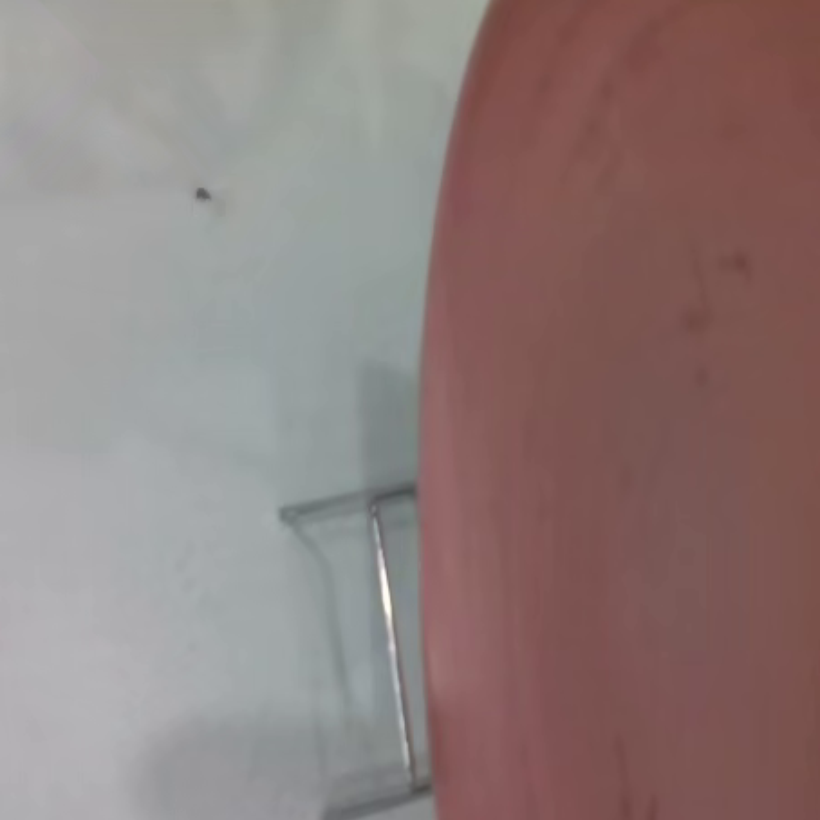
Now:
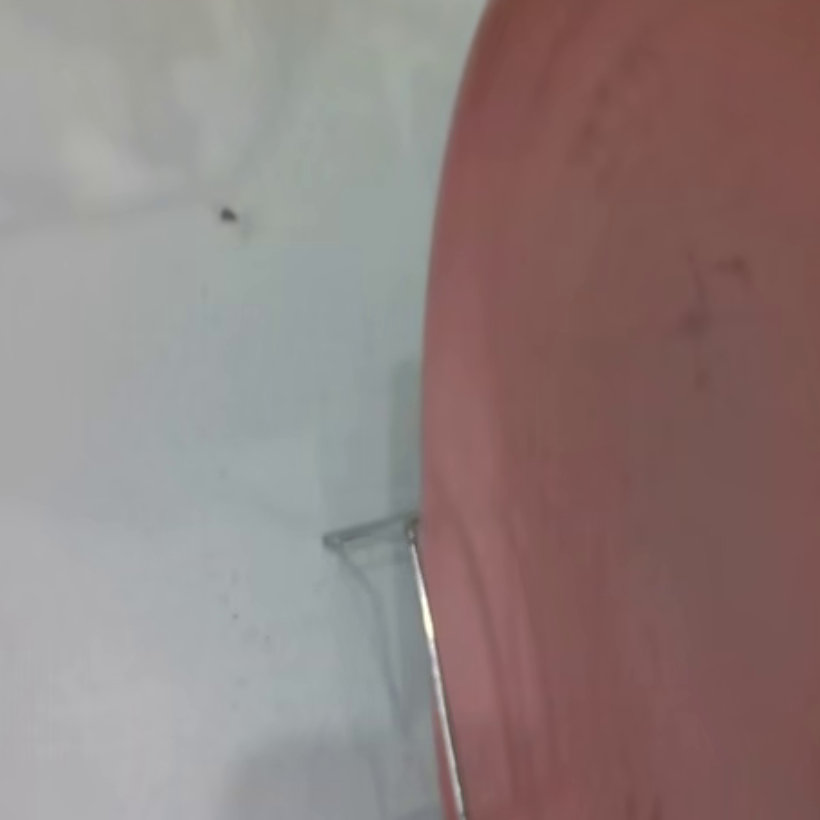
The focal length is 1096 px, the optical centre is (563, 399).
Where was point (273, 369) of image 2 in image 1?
[240, 347]
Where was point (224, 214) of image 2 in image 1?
[200, 193]
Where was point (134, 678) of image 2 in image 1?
[91, 636]
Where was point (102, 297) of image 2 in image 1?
[76, 267]
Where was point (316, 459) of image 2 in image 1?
[277, 436]
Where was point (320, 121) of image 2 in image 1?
[297, 111]
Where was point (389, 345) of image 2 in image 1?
[353, 331]
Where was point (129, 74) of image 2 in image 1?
[113, 53]
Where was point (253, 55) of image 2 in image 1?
[235, 41]
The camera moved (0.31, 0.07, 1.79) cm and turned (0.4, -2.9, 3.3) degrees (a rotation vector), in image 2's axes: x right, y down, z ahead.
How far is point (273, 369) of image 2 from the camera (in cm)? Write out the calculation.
In image 1: (240, 347)
Lens distortion: small
Corrected for the turn = (240, 347) rotated by (-0.4, 2.9, -3.3) degrees = (297, 372)
Parallax in x = 297 − 273 = 24 px
Pixels from centre = 297 − 563 = -266 px
Depth = (focal length × move right − pixels from centre × move ahead) / parallax = (1096 × 0.31 − (-266) × 1.79) / 24 = (339.76 − (-476.14)) / 24 = 815.9 / 24 = 34.0 cm
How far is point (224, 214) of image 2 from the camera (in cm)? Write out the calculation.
In image 1: (200, 193)
Lens distortion: small
Corrected for the turn = (200, 193) rotated by (-0.4, 2.9, -3.3) degrees = (250, 223)
Parallax in x = 250 − 224 = 26 px
Pixels from centre = 250 − 563 = -313 px
Depth = (focal length × move right − pixels from centre × move ahead) / parallax = (1096 × 0.31 − (-313) × 1.79) / 26 = (339.76 − (-560.27)) / 26 = 900.03 / 26 = 34.6 cm
